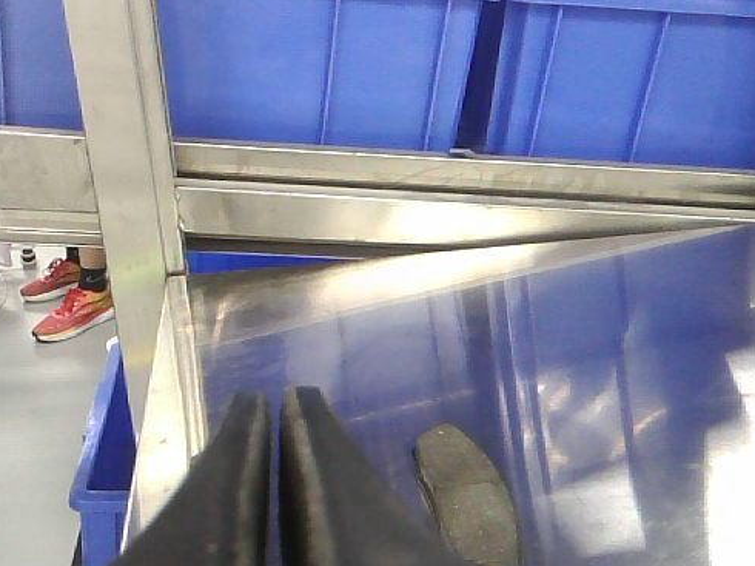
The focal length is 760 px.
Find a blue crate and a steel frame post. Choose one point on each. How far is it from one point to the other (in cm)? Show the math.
Blue crate: at (104, 454), depth ≈ 88.9 cm
Steel frame post: at (130, 145), depth ≈ 59.9 cm
Offset in the image plane ≈ 33.0 cm
Depth offset = 88.9 − 59.9 = 29.0 cm
Straight-line distance = √(offset in the image plane² + depth offset²) = √(33.0² + 29.0²) = 43.9 cm
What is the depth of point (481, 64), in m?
0.753
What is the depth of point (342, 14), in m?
0.676
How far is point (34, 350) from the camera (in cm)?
222.5
